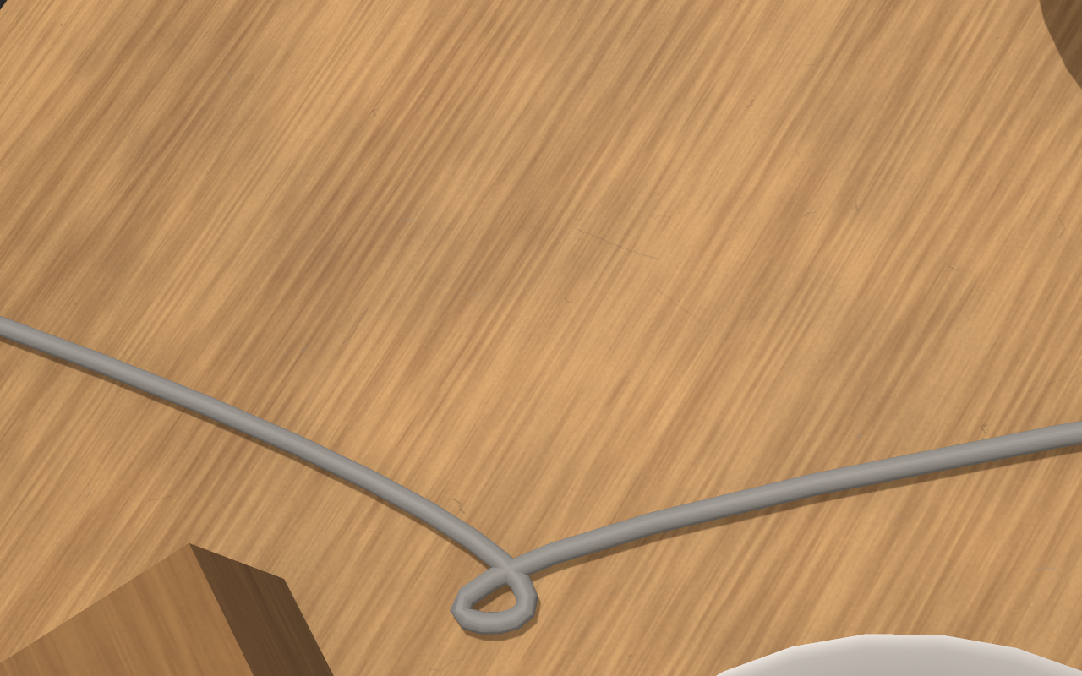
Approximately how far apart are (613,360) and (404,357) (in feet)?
0.166

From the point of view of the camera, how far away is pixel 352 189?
1.134ft

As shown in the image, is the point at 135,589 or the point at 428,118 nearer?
the point at 135,589

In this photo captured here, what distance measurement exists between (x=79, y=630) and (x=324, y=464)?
70 mm

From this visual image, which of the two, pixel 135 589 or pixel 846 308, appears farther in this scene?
pixel 846 308

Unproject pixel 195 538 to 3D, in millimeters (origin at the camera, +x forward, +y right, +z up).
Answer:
(325, -82, -47)

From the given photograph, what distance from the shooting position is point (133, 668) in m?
0.265

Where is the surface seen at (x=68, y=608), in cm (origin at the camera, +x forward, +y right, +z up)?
(32.6, -11.2, -6.4)

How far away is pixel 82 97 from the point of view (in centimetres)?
37.0

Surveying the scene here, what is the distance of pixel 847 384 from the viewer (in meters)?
0.306

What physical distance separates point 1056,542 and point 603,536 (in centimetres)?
9.5

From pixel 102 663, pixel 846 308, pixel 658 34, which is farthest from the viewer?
pixel 658 34

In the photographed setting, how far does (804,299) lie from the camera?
0.314 metres

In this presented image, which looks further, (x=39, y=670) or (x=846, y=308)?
(x=846, y=308)

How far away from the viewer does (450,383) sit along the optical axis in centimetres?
32.5

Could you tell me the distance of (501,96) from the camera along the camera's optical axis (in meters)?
0.345

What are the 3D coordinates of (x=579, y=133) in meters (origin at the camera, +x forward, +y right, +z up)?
(0.338, 0.009, 0.050)

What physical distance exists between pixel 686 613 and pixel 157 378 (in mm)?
140

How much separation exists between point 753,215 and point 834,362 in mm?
40

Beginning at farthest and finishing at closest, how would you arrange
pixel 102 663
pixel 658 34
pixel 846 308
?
pixel 658 34
pixel 846 308
pixel 102 663

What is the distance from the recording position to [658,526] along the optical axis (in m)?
0.300

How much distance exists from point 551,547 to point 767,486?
49 millimetres

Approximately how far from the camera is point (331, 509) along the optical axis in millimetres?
321
